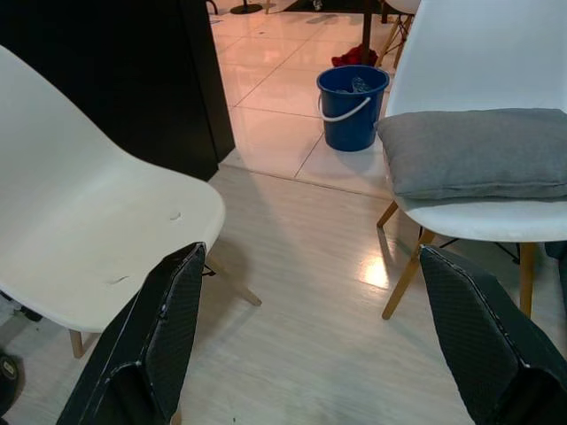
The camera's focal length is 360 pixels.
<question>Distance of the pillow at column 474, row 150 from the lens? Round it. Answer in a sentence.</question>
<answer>Measured from the camera, the pillow at column 474, row 150 is 65cm away.</answer>
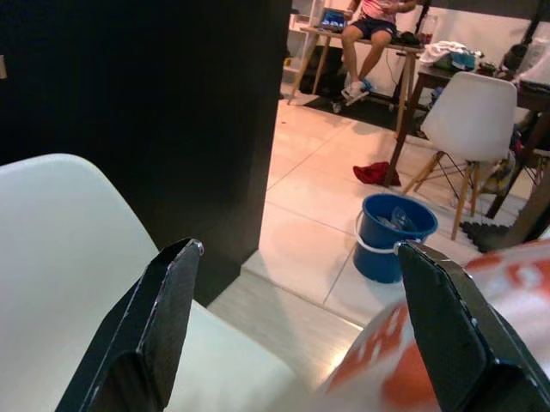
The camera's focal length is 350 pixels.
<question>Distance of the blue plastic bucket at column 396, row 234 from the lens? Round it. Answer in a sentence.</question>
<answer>Measured from the camera, the blue plastic bucket at column 396, row 234 is 122cm away.</answer>
